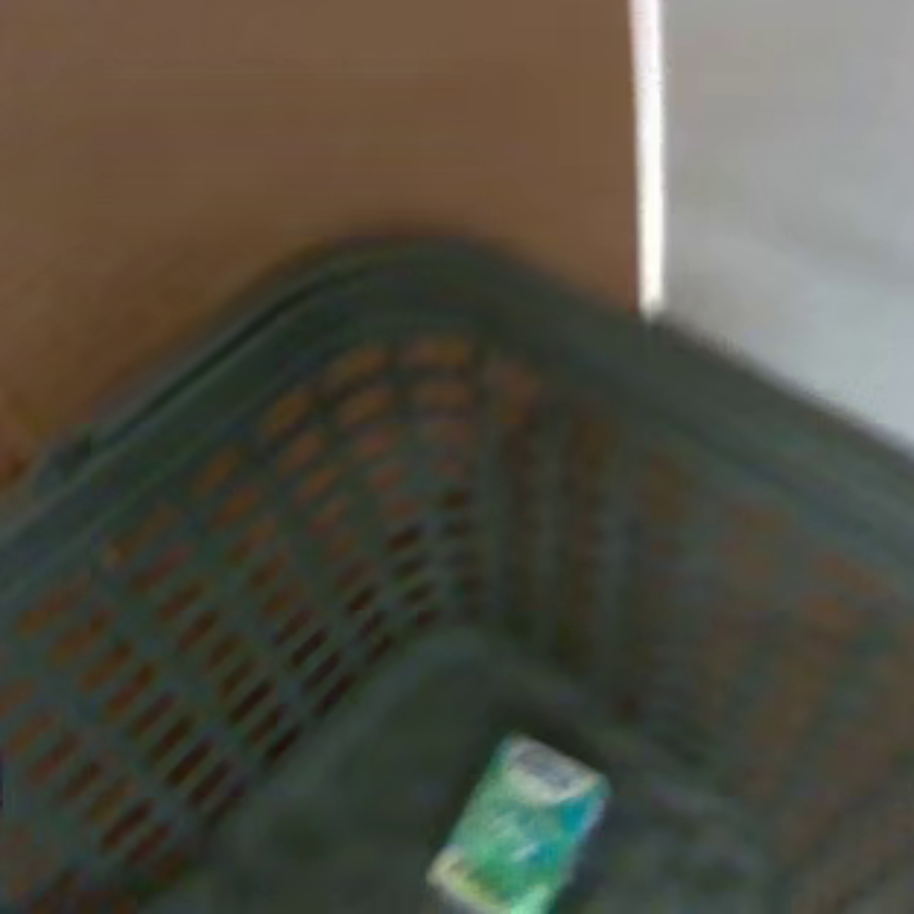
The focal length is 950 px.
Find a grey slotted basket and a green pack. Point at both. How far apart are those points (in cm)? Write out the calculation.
Grey slotted basket: at (442, 457), depth: about 45.4 cm
Green pack: at (538, 798), depth: about 44.8 cm
Difference in the image plane: about 16.8 cm
Depth difference = 45.4 - 44.8 = 0.6 cm
Straight-line distance = sqrt(difference in the image plane^2 + depth difference^2) = sqrt(16.8^2 + 0.6^2) = 16.8 cm
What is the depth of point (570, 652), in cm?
47.3
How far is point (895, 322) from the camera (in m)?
0.565
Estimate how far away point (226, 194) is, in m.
0.411
